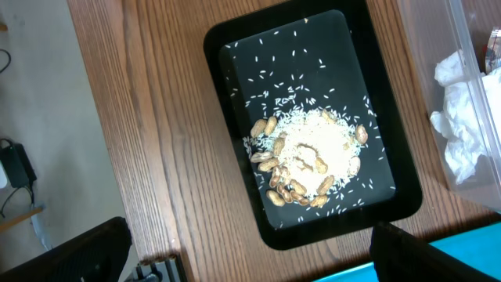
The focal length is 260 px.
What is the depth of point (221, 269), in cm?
33.8
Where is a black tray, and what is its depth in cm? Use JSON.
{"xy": [337, 36], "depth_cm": 31.7}
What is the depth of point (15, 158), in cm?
118.2
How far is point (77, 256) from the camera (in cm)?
6.8
